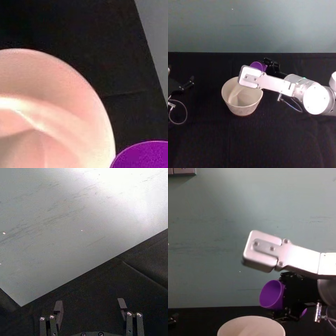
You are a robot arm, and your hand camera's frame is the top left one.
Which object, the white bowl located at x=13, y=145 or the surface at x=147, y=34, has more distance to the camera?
the surface at x=147, y=34
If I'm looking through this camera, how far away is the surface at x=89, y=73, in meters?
0.37 m
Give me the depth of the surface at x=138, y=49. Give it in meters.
0.45 m
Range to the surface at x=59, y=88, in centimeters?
25 cm
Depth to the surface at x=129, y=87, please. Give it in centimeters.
41 cm
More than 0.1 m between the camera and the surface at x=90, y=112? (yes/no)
yes
